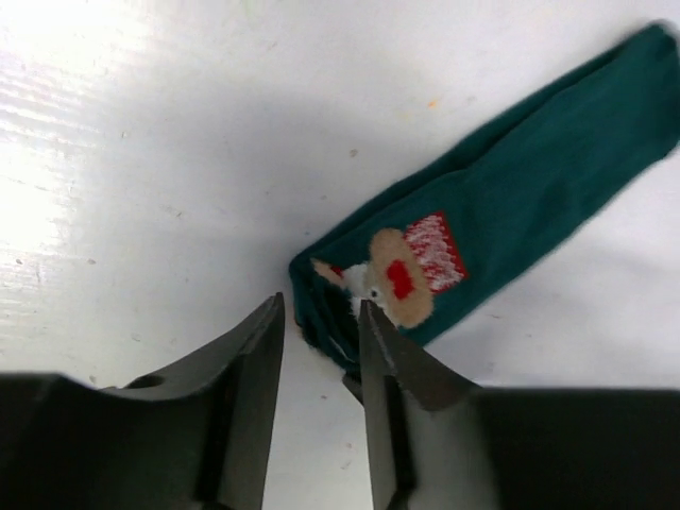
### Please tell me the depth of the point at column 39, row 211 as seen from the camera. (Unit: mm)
Somewhere near 141 mm.

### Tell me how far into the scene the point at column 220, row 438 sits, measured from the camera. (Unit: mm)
I'd say 73 mm.

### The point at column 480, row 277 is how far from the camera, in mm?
The camera is 218 mm from the point at column 480, row 277.

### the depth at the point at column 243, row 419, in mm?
Its depth is about 89 mm.

